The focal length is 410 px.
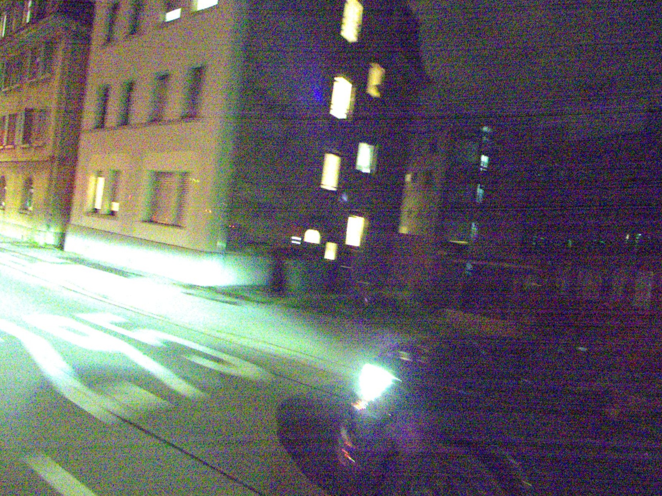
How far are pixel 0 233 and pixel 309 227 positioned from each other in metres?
18.4

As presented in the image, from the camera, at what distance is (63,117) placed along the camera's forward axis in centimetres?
1894

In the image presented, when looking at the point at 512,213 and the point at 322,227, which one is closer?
the point at 322,227

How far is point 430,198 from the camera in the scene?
1428 inches

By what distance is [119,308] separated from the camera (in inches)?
311

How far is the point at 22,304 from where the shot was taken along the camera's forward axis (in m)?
7.16

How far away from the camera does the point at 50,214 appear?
1894 cm

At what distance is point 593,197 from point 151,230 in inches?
1994

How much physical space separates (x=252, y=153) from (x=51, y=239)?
12525mm

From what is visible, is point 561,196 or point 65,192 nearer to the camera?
point 65,192

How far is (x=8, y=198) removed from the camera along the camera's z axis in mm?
22106

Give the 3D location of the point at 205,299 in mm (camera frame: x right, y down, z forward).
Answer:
(-2903, 1150, 9585)

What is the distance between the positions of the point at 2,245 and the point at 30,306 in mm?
13205

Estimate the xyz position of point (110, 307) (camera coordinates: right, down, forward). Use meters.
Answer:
(-4.20, 1.10, 7.91)

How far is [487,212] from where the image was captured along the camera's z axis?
32.3 m

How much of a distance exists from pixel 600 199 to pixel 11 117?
54.4 metres

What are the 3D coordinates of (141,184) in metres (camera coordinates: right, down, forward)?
(-6.31, -2.03, 13.91)

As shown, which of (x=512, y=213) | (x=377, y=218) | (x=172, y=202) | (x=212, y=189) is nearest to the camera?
(x=212, y=189)

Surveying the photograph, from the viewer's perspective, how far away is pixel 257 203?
42.1 ft

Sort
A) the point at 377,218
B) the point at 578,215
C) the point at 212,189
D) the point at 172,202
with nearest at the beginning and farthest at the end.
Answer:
1. the point at 212,189
2. the point at 172,202
3. the point at 377,218
4. the point at 578,215

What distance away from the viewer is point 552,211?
52323 millimetres

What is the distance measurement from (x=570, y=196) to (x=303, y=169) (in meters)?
47.3
